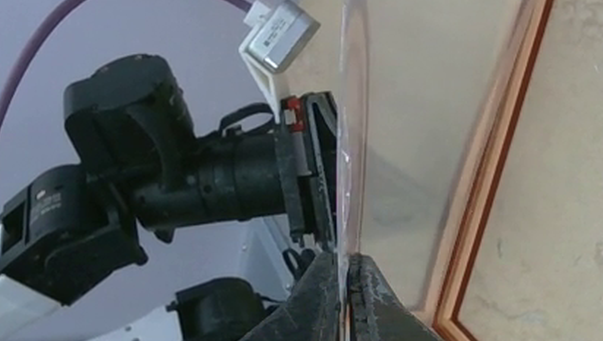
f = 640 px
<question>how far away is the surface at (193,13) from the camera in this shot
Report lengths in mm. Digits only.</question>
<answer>721</answer>
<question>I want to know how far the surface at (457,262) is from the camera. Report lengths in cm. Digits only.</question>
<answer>43.8</answer>
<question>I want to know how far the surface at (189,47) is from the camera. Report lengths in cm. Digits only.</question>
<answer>73.9</answer>
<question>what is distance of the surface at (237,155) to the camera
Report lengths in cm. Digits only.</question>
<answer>41.6</answer>
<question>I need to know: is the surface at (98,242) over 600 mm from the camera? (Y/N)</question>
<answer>N</answer>
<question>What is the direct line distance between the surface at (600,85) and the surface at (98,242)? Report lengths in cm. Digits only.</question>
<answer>31.5</answer>
